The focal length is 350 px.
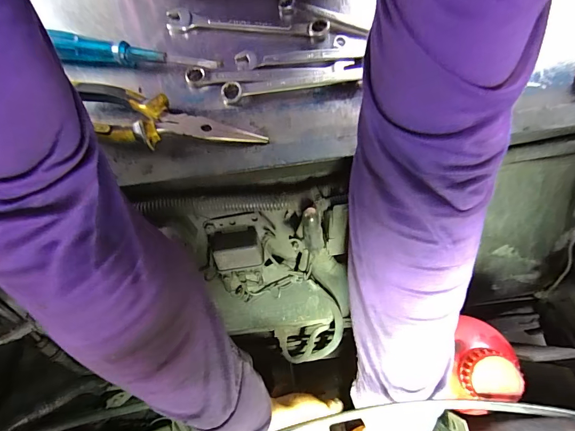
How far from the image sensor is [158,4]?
15.39 inches

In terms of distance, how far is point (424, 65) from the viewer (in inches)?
8.00

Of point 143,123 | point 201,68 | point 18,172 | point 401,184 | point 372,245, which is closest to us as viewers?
point 18,172

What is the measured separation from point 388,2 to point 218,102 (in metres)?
0.192

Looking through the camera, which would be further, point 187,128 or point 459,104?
point 187,128

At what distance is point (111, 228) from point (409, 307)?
232mm

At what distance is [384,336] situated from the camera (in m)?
0.294

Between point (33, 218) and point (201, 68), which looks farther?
point (201, 68)

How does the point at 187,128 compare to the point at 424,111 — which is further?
the point at 187,128

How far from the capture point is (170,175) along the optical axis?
329 mm

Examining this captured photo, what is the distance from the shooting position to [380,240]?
0.910 feet

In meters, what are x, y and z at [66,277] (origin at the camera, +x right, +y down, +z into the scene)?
(-0.134, 0.038, 0.213)

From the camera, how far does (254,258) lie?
0.366m

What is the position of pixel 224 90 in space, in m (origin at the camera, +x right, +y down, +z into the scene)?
(-0.062, -0.123, 0.349)

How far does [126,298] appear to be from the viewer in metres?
0.232

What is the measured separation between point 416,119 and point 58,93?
0.219m

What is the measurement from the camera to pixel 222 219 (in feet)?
1.205

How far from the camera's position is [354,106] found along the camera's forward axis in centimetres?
34.5

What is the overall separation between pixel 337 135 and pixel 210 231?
163 mm

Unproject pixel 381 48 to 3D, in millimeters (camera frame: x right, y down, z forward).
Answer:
(60, -106, 224)

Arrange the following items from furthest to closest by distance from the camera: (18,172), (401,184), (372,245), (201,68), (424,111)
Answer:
(201,68), (372,245), (401,184), (424,111), (18,172)

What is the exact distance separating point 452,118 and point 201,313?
8.98 inches

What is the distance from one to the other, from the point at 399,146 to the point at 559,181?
24.9 cm
